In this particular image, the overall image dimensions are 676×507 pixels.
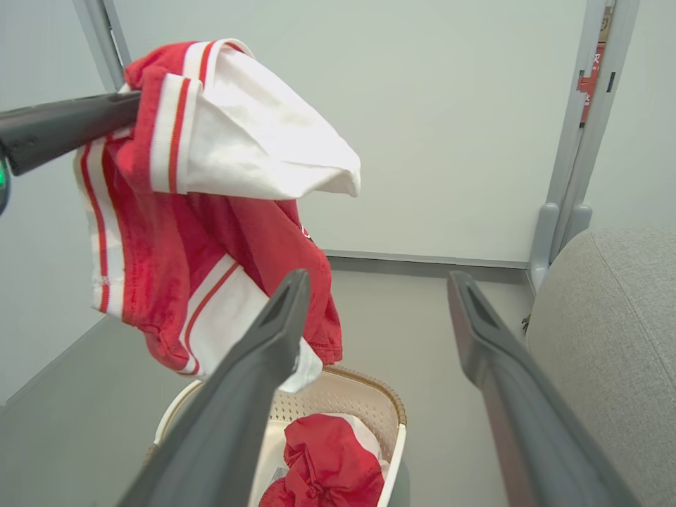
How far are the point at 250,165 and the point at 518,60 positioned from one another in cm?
65.5

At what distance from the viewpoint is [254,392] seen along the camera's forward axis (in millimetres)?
73

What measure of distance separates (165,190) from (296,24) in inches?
25.95

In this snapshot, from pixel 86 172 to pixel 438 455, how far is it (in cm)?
57.6

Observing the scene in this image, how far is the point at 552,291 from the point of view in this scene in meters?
0.457

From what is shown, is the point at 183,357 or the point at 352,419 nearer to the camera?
the point at 183,357

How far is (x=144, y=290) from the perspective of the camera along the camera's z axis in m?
0.203

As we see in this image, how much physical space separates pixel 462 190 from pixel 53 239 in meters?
0.832

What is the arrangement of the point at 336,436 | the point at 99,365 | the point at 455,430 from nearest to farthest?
1. the point at 336,436
2. the point at 455,430
3. the point at 99,365

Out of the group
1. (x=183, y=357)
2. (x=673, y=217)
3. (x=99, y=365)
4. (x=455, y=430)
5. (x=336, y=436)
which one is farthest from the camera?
(x=99, y=365)

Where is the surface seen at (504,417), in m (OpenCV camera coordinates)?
(0.033, 0.032, 0.065)

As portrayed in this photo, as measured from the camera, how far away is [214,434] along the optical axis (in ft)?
0.206

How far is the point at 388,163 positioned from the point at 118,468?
764mm

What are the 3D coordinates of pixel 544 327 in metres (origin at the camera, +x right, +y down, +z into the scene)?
(0.291, 0.105, 0.463)

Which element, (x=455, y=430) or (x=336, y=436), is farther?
(x=455, y=430)

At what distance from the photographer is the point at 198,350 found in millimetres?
229

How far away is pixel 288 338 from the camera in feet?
0.292

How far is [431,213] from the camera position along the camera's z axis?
0.818 meters

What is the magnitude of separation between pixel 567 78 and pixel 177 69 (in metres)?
0.703

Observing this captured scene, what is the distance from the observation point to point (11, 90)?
22.82 inches

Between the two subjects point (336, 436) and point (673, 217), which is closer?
point (336, 436)

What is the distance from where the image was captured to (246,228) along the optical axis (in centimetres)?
23.6

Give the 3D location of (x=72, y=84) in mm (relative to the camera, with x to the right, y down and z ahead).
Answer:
(-503, -320, 669)
